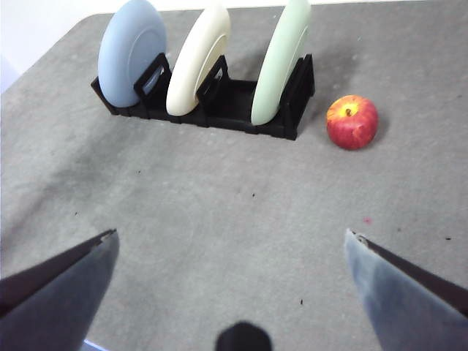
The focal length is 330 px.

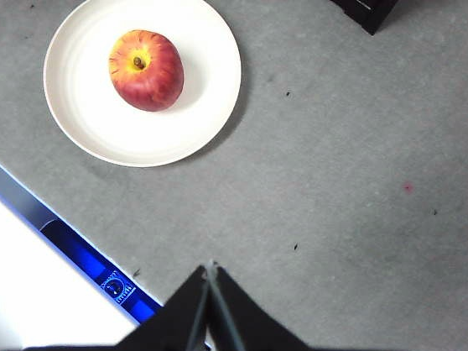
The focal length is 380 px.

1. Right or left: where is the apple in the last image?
Left.
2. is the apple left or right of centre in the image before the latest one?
Right.
